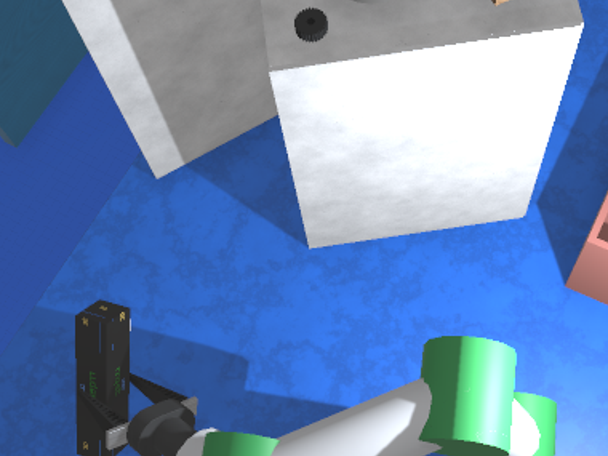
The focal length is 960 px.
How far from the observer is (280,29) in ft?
3.226

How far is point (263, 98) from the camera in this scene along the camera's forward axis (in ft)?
4.691

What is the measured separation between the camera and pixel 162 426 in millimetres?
1040

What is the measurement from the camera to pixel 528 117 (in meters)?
1.115

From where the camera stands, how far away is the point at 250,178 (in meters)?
1.455

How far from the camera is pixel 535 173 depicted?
1257mm

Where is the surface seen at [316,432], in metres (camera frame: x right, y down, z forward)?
(0.012, 0.204, 0.948)

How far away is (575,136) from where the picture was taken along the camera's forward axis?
1.433 meters

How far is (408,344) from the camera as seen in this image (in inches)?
52.38

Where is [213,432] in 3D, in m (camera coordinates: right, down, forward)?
(-0.091, 0.207, 0.965)

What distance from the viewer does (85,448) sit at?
3.798 ft
